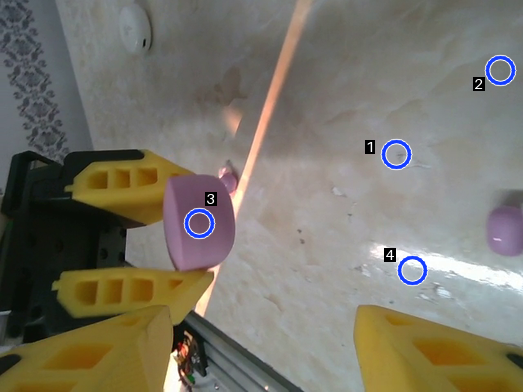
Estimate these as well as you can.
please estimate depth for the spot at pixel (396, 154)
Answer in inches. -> 6.7
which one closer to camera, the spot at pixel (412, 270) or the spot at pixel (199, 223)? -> spot at pixel (199, 223)
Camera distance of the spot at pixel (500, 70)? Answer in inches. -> 5.0
